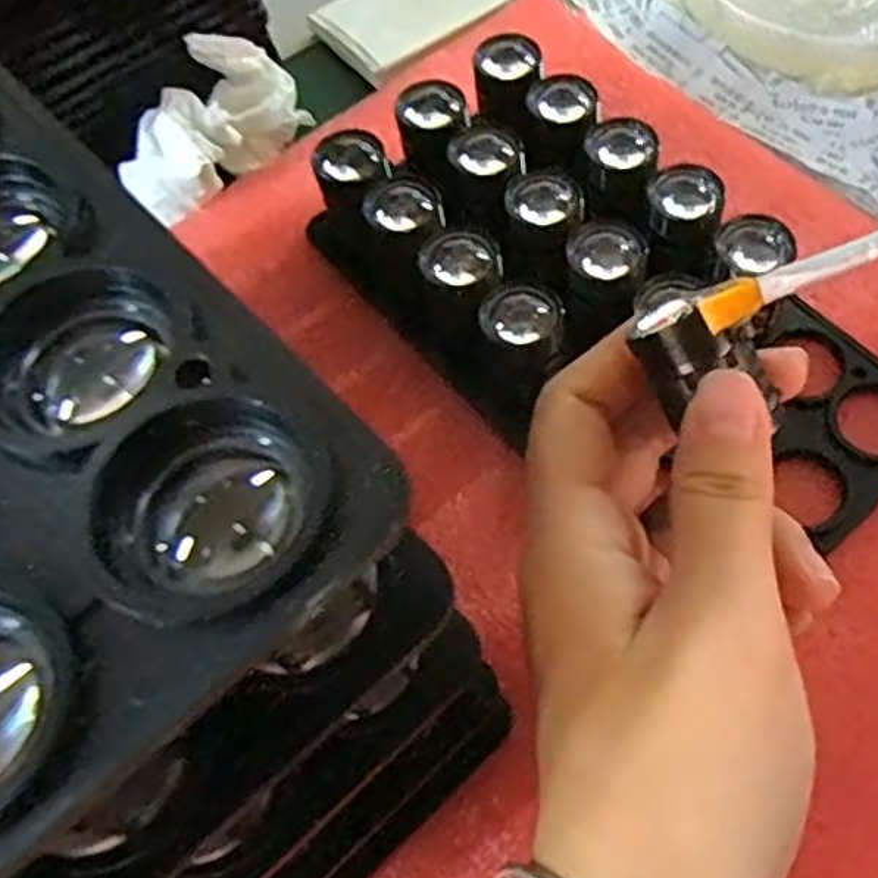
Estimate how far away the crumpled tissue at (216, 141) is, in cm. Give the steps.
Edges: (123, 187), (275, 62)
Actual size ~ 6.9 cm
Size in pixels = sqrt((275 - 123)**2 + (187 - 62)**2) = 197 px
Focal length ~ 850 px
Distance = focal length * actual size / size in pixels = 850 * 6.9 / 197 = 29.8 cm
